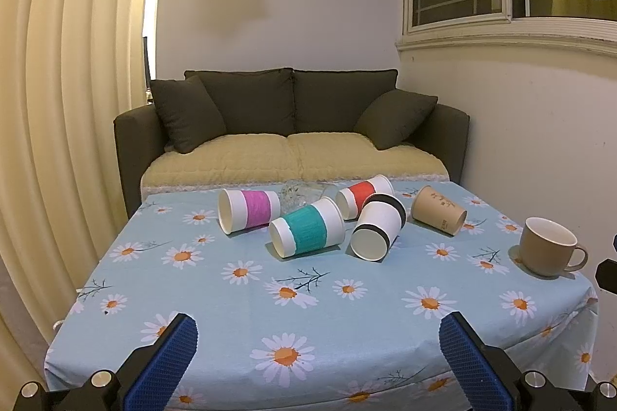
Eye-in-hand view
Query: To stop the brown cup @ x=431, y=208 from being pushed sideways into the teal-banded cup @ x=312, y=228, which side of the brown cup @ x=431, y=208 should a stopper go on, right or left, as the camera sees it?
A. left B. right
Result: A
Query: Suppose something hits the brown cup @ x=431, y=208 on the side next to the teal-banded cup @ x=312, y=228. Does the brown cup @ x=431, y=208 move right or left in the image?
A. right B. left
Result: A
